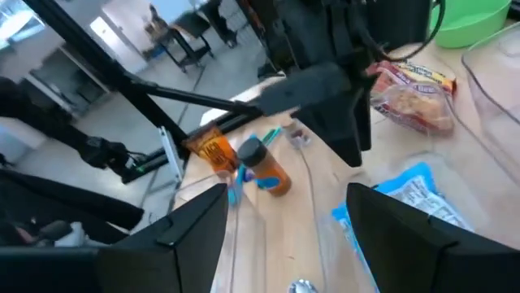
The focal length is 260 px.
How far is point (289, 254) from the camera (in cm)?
36.6
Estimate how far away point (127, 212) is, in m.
1.314
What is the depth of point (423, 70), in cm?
38.0
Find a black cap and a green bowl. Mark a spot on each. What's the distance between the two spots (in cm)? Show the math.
Black cap: pixel (252, 153), depth ≈ 39.4 cm
Green bowl: pixel (466, 28), depth ≈ 41.9 cm
Offset across the image ≈ 39.9 cm
Depth offset = 41.9 − 39.4 = 2.5 cm
Straight-line distance = √(offset across the image² + depth offset²) = √(39.9² + 2.5²) = 40.0 cm
